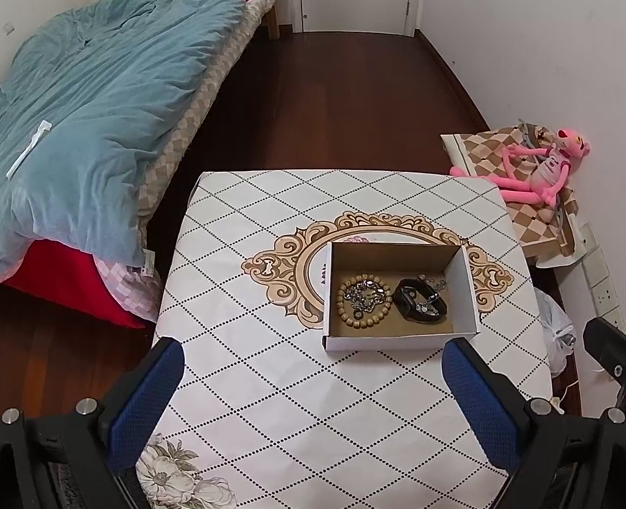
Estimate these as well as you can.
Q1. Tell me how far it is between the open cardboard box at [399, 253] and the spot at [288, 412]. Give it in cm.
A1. Close to 24.3 cm.

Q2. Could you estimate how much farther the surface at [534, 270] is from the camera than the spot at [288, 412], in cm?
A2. Just about 50.9 cm.

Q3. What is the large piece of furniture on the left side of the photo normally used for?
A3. It is normally used for sleeping or resting on.

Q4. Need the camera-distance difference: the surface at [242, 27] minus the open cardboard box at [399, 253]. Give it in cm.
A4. The surface at [242, 27] is farther by 61.5 cm.

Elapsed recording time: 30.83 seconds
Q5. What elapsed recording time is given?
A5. The elapsed recording time is 30.83 seconds.

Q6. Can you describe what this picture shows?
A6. A robot's grippers are in front of a table with a patterned white cover and an open box of bracelets and jewelry, in a room with a bed on the left and a pink plush toy on the right.

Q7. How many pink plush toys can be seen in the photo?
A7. Just one

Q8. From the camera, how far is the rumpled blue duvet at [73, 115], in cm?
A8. I'd say 41.9 cm.

